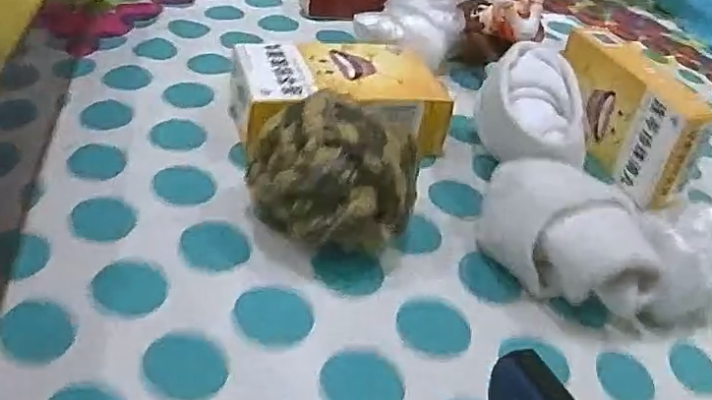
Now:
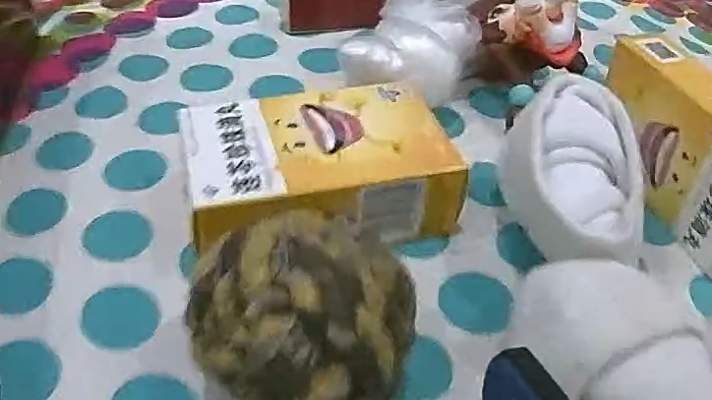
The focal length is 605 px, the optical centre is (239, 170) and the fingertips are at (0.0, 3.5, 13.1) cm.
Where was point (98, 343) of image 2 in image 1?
[167, 201]
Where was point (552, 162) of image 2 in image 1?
[515, 96]
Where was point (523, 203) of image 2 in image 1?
[493, 127]
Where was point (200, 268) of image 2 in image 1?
[265, 130]
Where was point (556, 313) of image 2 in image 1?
[518, 184]
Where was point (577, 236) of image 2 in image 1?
[534, 142]
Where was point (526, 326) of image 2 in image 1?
[496, 196]
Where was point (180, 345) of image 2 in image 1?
[235, 204]
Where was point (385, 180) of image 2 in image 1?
[393, 100]
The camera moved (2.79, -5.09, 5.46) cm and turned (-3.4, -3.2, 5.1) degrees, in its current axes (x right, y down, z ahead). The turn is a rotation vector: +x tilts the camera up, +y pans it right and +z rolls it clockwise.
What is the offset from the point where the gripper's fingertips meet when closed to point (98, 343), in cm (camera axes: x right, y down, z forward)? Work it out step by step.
Same point in image 1: (167, 201)
Lens distortion: small
Without the rotation = (167, 201) rotated by (3.4, 3.2, -5.1) degrees = (203, 170)
Parallax in y = 170 - 343 = -173 px
Pixels from centre = 170 - 170 = 0 px
Depth = (focal length · move down - pixels from centre · move ahead) / parallax = (605 · (-5.09) - 0 · 5.46) / (-173) = (-3079.45 - 0) / (-173) = -3079.45 / (-173) = 17.8 cm
Right of the camera ≈ -4.3 cm
Down from the camera ≈ 5.4 cm
Offset = (right, down, depth) - fingertips = (-4.3, 5.4, 17.8) - (0.0, 3.5, 13.1) = (-4.3, 1.9, 4.7) cm
Is that point where the fingertips would close? no
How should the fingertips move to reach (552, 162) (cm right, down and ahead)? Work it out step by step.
Same point in image 1: (515, 96)
Lens distortion: too large to triangulate
Depth by eye ≈ 16.0 cm
Right of the camera ≈ 9.1 cm
Down from the camera ≈ -0.2 cm
Offset = (right, down, depth) - fingertips = (9.1, -0.2, 16.0) - (0.0, 3.5, 13.1) = (9.1, -3.7, 2.9) cm
Is that point where the fingertips would close? no
